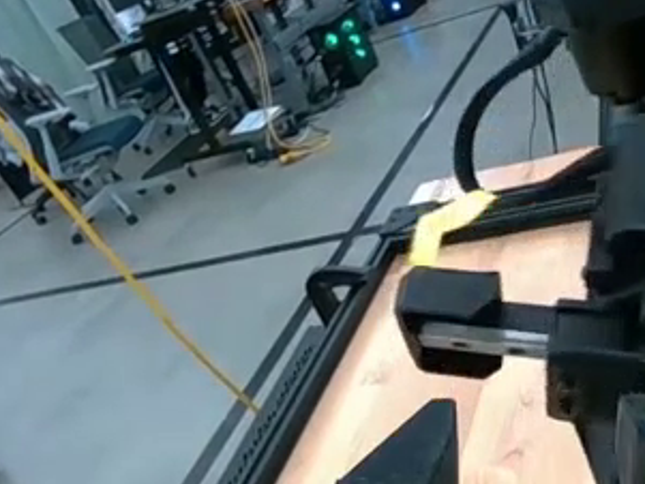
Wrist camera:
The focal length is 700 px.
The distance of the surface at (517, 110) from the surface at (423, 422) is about 3.49 meters.
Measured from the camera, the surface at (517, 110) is 3.38 meters away.
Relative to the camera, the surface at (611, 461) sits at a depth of 0.20 meters.
